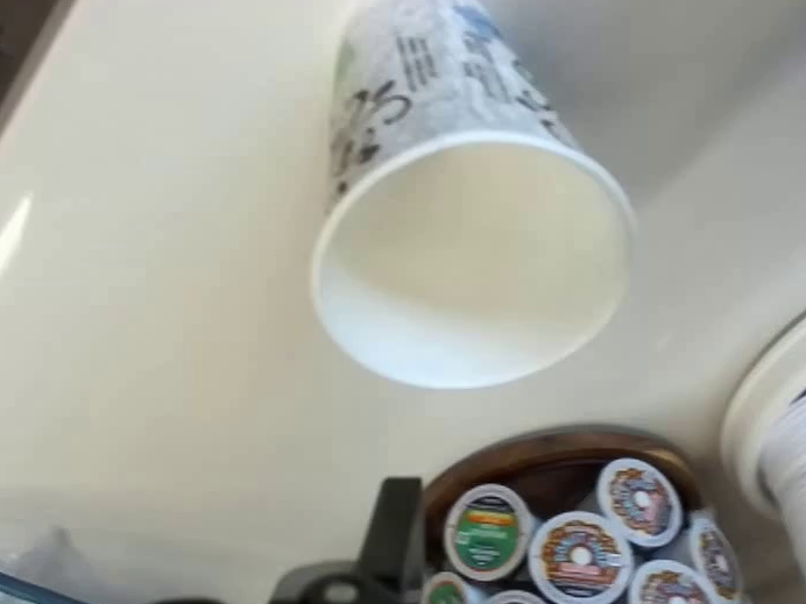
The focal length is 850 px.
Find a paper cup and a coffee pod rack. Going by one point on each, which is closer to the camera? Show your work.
Paper cup: at (469, 261), depth ≈ 26.8 cm
Coffee pod rack: at (598, 569), depth ≈ 41.4 cm
Comparison: 26.8 < 41.4
Closer to the camera: paper cup
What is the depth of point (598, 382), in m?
0.452
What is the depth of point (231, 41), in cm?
27.9
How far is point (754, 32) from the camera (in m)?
0.312
